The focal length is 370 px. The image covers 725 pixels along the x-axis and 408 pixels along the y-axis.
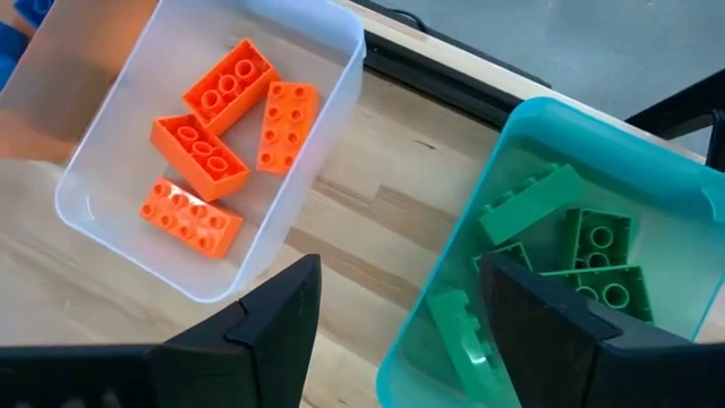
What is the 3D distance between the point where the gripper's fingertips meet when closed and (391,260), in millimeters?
151

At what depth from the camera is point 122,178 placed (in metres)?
0.253

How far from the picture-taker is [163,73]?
0.245 meters

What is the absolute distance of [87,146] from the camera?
0.716 ft

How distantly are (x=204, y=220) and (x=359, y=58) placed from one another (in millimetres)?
149

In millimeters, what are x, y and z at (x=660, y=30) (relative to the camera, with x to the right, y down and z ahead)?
(823, -496, 1030)

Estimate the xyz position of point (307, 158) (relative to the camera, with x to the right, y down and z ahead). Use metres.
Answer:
(-0.037, -0.028, 0.219)

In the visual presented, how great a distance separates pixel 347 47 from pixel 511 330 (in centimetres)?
22.0

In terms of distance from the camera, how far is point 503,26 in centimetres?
106.7

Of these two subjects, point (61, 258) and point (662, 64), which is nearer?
point (61, 258)

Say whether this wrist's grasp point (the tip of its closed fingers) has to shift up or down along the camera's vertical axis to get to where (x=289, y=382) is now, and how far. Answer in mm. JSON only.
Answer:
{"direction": "down", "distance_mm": 20}

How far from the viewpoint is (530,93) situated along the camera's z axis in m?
0.245

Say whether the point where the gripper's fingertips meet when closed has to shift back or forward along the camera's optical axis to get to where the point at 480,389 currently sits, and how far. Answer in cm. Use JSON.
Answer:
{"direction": "forward", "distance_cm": 10.4}

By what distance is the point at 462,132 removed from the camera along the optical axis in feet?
0.857

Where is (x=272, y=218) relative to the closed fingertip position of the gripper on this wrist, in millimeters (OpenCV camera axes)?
(-66, -11, 100)

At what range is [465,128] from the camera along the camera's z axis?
261 mm

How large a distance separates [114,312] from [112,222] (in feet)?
0.262

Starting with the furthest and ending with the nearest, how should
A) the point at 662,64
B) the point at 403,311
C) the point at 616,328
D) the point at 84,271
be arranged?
1. the point at 662,64
2. the point at 84,271
3. the point at 403,311
4. the point at 616,328

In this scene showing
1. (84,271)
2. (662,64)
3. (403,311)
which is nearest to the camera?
(403,311)

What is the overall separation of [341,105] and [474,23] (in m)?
1.018

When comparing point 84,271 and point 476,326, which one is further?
point 84,271

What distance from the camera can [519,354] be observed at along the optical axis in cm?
8.3

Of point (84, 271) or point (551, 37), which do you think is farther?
point (551, 37)

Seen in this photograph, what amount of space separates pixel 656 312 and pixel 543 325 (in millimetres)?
226

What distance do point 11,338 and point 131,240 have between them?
15.3 cm

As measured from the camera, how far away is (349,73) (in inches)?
8.32

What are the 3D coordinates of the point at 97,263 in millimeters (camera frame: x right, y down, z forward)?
(-208, 45, 278)
